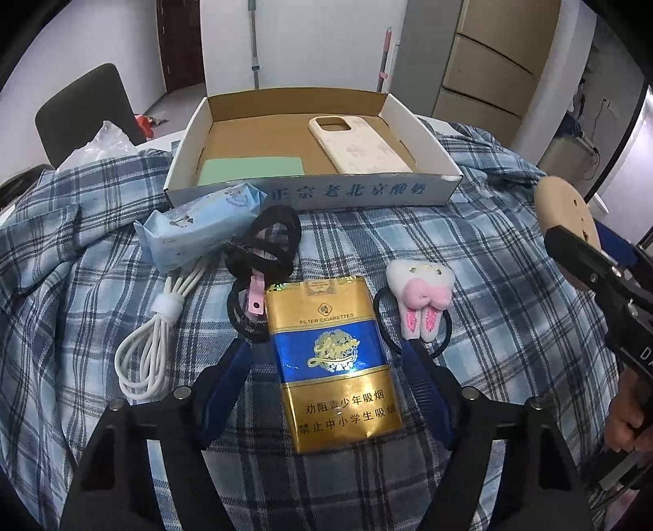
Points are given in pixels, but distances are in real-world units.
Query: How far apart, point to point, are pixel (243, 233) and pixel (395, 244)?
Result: 4.3 inches.
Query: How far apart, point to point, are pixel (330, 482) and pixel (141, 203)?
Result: 9.6 inches.
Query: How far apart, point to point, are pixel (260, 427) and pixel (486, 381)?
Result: 5.6 inches.
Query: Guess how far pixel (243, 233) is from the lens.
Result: 5.6 inches.
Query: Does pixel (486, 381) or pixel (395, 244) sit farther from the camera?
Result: Pixel (395, 244).
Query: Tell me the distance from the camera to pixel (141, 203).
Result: 6.5 inches.
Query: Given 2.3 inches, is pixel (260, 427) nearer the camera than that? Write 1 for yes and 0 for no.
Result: 0
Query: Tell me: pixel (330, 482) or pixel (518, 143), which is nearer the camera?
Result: Pixel (330, 482).
